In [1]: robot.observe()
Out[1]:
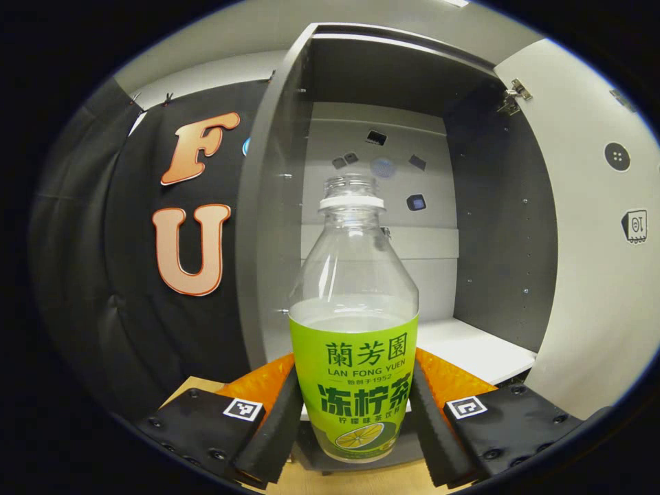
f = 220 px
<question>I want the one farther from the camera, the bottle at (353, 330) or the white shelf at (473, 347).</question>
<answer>the white shelf</answer>
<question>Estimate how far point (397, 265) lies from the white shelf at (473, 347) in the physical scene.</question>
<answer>around 30.3 cm</answer>
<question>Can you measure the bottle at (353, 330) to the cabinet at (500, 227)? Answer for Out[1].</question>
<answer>around 35.9 cm</answer>
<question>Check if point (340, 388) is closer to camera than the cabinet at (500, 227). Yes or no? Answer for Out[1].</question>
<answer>yes</answer>
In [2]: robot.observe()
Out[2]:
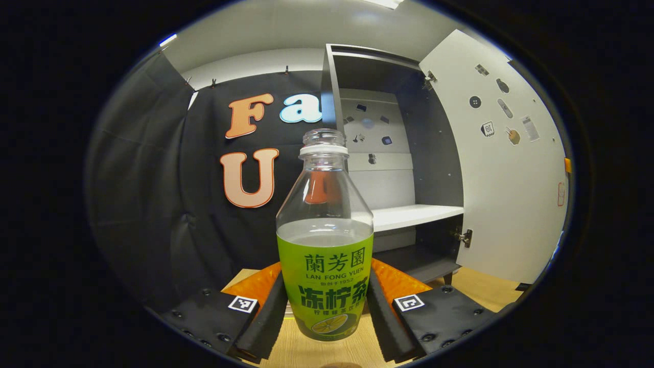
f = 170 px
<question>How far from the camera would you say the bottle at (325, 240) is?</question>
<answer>around 8.4 cm</answer>
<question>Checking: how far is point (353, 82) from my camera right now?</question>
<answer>around 56.4 cm</answer>
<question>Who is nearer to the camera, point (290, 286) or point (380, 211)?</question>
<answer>point (290, 286)</answer>
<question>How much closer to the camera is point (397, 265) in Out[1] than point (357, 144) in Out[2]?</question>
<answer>49.5 cm</answer>
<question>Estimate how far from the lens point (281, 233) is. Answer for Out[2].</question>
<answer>around 9.5 cm</answer>
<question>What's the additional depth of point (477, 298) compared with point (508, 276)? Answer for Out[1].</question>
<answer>around 7.8 cm</answer>
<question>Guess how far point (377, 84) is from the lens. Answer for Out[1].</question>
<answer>around 35.5 cm</answer>
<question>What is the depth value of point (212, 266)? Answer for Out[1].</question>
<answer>around 55.0 cm</answer>
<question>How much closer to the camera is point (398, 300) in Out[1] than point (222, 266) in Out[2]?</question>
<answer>57.6 cm</answer>
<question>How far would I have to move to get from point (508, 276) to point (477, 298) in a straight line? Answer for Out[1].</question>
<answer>around 9.9 cm</answer>
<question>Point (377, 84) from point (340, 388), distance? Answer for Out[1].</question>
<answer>around 56.9 cm</answer>
